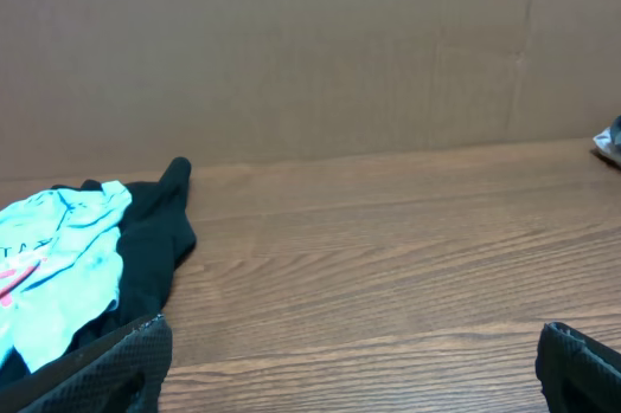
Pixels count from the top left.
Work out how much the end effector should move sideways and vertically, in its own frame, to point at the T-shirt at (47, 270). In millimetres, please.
left by 284 millimetres and down by 139 millimetres
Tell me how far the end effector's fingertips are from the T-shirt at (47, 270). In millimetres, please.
382 millimetres
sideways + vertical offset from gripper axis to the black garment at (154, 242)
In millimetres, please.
left by 194 millimetres and down by 125 millimetres
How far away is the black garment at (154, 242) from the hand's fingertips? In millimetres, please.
334 millimetres
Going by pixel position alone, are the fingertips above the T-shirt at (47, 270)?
no
